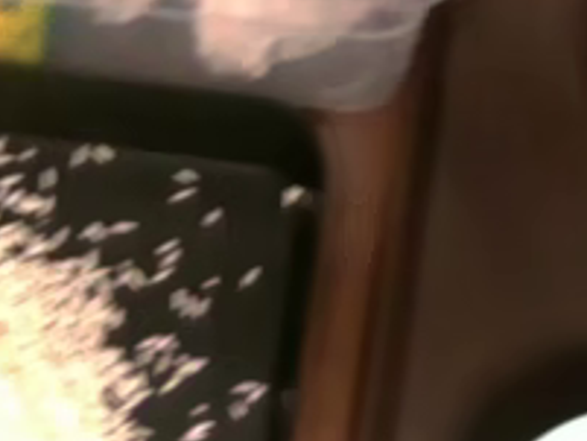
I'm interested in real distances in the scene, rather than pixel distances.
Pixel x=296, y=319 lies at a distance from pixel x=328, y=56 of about 3.6 inches.
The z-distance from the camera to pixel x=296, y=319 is 13.2 inches.
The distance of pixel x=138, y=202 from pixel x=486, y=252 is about 5.0 inches.
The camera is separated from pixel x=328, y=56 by 12.8 inches.
